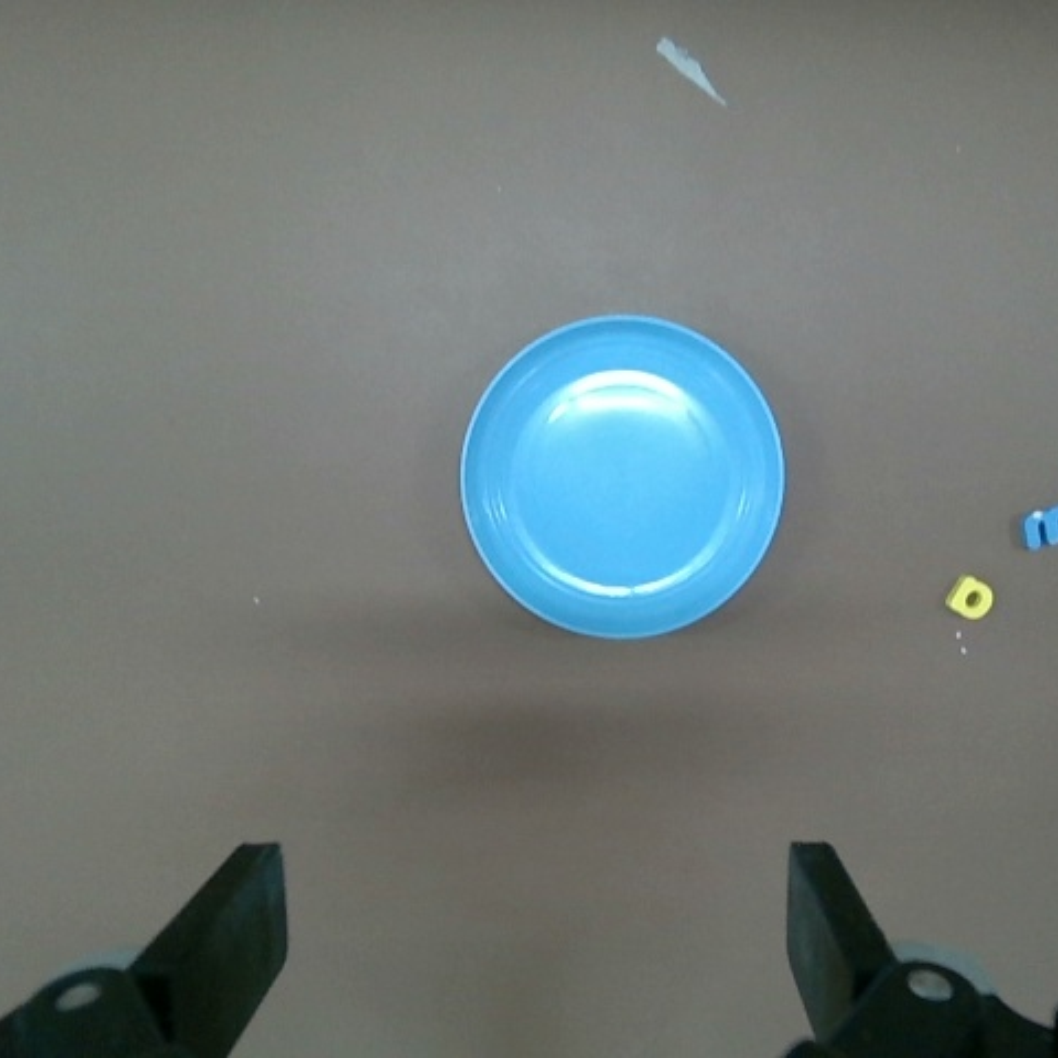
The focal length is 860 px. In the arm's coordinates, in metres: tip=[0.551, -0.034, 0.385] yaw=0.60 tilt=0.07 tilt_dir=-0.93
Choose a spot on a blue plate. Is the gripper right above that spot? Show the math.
Blue plate: at (622, 450)
Spot straight below the gripper: (575, 543)
Gap right in the image ≈ 0.031 m
Gap up in the image ≈ 0.059 m
Image right, in the arm's axes = (cos(yaw), sin(yaw)) = (cos(0.60), sin(0.60)) = (0.825, 0.565)
Image up, in the arm's axes = (-sin(yaw), cos(yaw)) = (-0.565, 0.825)
Move = gap right × image right + gap up × image up = 0.031 × (0.825, 0.565) + 0.059 × (-0.565, 0.825) = (-0.008, 0.066) m
New position = tip + move = (0.551, -0.034) + (-0.008, 0.066) = (0.543, 0.032) m
Distance to move = √((-0.008)² + 0.066²) = 0.066 m
Lined up (within 0.02 m)? 0.066 ≥ 0.02, so no
